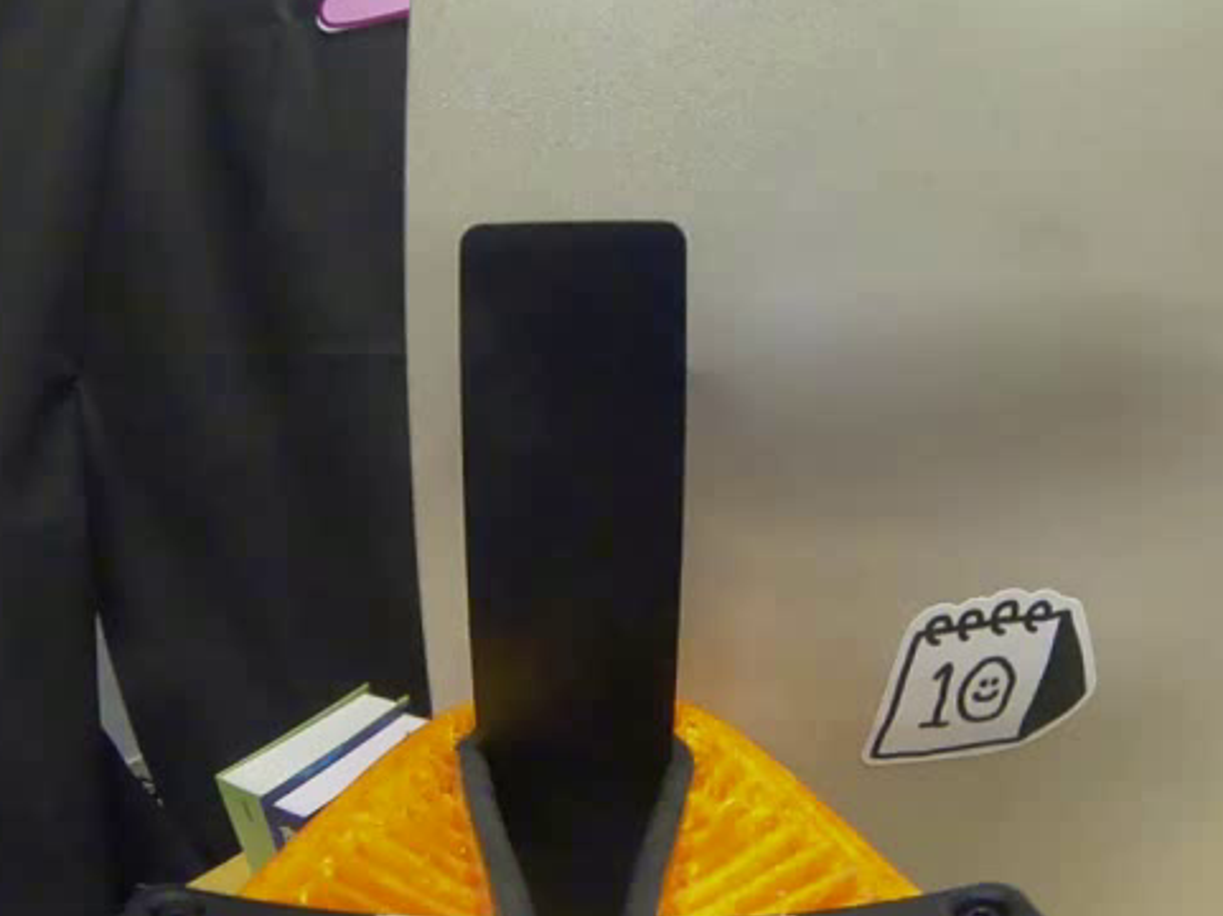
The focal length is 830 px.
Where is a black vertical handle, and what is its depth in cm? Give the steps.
Pixel: (565, 286)
Edge pixels: (469, 581), (680, 581)
Apparent span = 680 - 469 = 211 px
True span ≈ 3.1 cm
Depth = focal length * true span / apparent span = 830 * 3.1 / 211 = 12.2 cm
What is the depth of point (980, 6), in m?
0.137
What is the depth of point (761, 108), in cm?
14.6
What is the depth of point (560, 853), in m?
0.115
